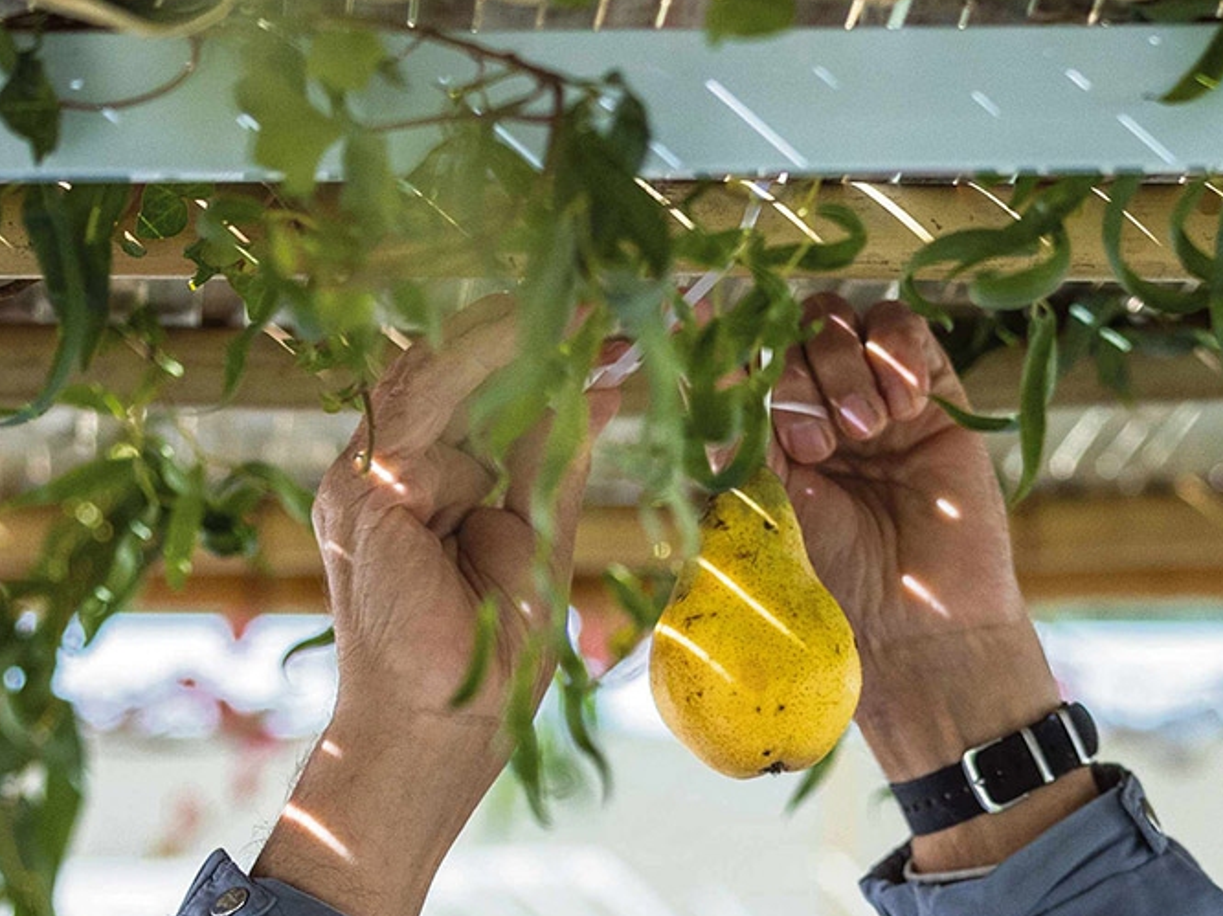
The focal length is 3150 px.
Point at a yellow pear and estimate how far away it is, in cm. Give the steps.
Position in the image: (755, 643)
Endpoints: (755, 472), (761, 771)
Size in the image = √((761 - 755)² + (771 - 472)²) = 299 px
Actual size ≈ 9.3 cm
Depth = focal length × actual size / size in the image = 3150 × 9.3 / 299 = 98.0 cm
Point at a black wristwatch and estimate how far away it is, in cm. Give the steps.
Position in the image: (999, 771)
Endpoints: (908, 815), (1097, 726)
Size in the image = √((1097 - 908)² + (815 - 726)²) = 209 px
Actual size ≈ 7.3 cm
Depth = focal length × actual size / size in the image = 3150 × 7.3 / 209 = 110.0 cm
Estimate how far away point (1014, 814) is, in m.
1.100
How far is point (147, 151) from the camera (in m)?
0.813
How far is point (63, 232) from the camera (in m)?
0.848
